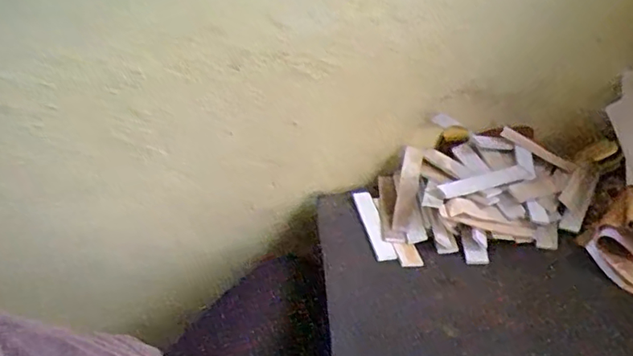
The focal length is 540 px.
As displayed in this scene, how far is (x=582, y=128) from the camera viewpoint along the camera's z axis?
632 millimetres

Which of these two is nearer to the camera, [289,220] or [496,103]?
[496,103]

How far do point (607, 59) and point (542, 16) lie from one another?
9.7 cm

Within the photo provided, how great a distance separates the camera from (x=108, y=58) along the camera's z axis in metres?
0.522

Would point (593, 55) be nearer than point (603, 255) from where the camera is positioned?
No

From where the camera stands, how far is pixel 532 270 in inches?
20.60

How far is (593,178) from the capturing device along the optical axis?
23.97 inches

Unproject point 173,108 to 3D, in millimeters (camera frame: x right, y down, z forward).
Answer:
(-150, -73, 571)

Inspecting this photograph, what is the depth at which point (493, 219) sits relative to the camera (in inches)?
21.81

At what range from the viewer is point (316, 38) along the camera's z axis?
52.5cm

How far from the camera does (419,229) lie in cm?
56.2

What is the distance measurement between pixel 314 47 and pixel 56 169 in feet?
1.019

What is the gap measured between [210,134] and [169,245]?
0.535ft

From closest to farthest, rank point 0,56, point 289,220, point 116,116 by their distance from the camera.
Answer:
point 0,56, point 116,116, point 289,220

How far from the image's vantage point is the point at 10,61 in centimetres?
51.7

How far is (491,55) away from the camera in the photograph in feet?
1.847

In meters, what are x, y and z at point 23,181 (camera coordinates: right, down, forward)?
(-0.316, 0.003, 0.587)

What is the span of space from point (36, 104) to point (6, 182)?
0.338 ft

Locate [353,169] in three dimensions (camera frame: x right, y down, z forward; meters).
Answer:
(0.043, -0.009, 0.635)

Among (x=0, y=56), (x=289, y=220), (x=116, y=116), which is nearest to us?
(x=0, y=56)

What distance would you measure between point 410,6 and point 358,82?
9.3 cm

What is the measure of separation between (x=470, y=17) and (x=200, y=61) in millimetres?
267

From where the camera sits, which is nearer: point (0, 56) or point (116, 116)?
point (0, 56)
